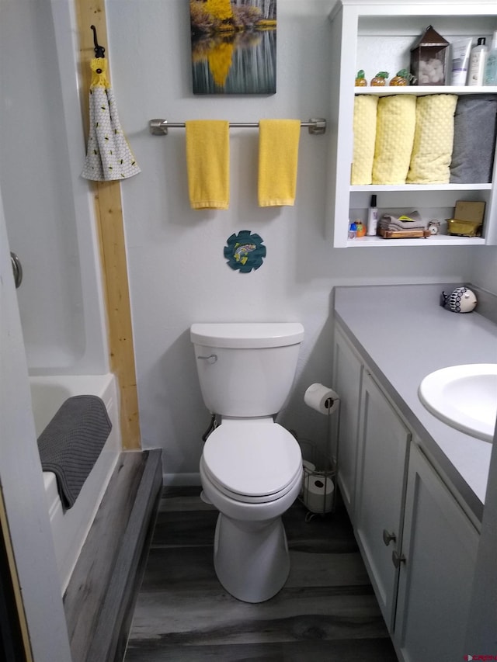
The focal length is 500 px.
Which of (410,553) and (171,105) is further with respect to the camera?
(171,105)

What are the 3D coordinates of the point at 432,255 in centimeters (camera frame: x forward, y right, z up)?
(212, 79, 32)

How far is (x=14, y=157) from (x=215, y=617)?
187cm

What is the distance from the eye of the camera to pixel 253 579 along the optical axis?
174cm

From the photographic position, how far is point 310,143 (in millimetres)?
1965

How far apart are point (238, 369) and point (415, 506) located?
0.95 metres

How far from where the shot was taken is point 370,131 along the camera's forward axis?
1807 millimetres

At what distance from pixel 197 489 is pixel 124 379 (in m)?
0.63

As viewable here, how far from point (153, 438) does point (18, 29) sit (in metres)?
1.74

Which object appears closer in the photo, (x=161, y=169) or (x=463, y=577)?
(x=463, y=577)

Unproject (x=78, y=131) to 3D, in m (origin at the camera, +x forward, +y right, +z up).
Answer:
(1.88, -0.64, 0.76)

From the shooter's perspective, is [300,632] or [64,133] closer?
[300,632]

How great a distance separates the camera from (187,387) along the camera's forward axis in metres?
2.25

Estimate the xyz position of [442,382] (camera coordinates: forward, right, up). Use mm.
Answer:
(1309, 512, -135)

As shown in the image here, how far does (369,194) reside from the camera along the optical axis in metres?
2.02

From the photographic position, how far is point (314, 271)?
2125 millimetres

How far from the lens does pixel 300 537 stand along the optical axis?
6.63 feet

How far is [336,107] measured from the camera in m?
1.79

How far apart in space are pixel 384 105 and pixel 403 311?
801 millimetres

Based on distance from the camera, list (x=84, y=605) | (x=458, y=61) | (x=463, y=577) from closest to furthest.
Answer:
1. (x=463, y=577)
2. (x=84, y=605)
3. (x=458, y=61)

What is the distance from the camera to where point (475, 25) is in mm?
1810

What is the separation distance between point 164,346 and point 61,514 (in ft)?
2.82

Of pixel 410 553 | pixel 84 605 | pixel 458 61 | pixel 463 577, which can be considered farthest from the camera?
pixel 458 61
